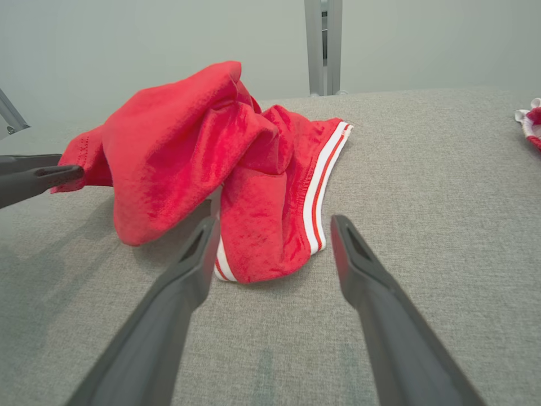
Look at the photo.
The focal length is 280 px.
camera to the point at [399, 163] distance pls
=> 10.5 inches
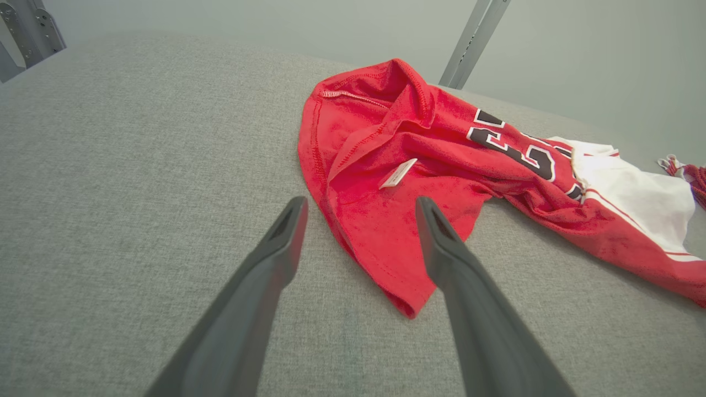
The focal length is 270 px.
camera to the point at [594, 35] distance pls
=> 26.4 inches
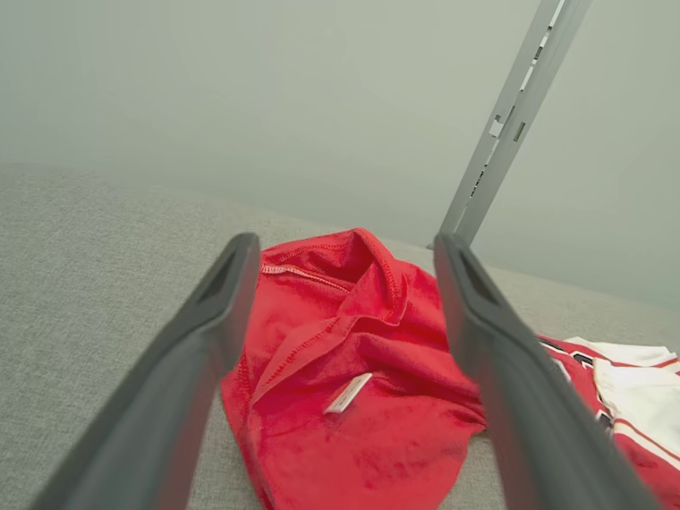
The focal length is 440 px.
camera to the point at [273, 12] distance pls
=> 25.9 inches
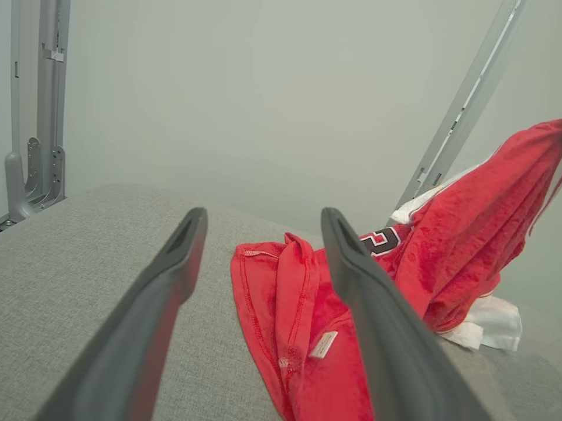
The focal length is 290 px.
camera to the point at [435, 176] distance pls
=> 31.5 inches
